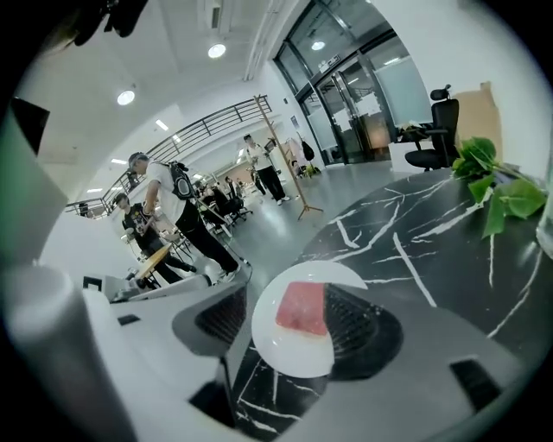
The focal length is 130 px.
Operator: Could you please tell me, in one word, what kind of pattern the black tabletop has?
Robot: Marbled
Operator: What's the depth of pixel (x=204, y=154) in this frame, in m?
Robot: Approximately 3.61 meters.
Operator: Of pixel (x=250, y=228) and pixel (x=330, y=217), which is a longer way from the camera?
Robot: Pixel (x=250, y=228) is deeper.
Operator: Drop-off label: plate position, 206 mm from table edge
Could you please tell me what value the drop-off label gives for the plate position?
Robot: 206 mm
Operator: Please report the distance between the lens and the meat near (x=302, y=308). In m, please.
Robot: It's roughly 0.15 meters from the lens.
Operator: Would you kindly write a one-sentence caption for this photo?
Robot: A fisheye view of a gripper over a table in a bright indoor space, with several people in the background.
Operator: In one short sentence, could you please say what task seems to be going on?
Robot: A gripper seems to be picking up or placing a pinkish-red item on a white plate.
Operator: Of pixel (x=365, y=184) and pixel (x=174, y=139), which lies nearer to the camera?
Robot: Pixel (x=365, y=184) is in front.
